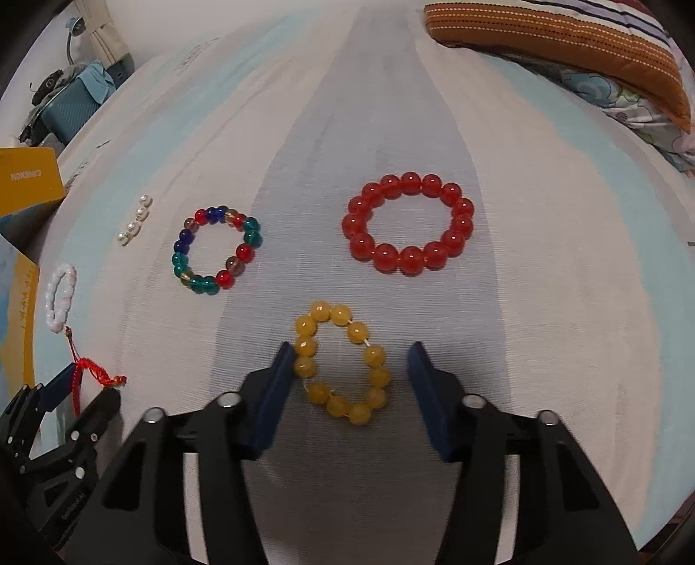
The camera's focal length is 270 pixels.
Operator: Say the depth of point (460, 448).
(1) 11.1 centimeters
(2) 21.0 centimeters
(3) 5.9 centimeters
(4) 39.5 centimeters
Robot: 3
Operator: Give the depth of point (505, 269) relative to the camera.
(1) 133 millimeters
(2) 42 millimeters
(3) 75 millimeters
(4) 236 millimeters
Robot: 1
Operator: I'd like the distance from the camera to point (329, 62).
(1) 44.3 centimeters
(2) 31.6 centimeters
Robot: 2
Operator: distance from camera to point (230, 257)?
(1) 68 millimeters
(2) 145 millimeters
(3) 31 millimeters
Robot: 2
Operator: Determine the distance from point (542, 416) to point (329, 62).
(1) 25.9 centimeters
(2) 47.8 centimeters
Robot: 2
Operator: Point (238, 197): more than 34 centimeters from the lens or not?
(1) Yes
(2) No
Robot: 2
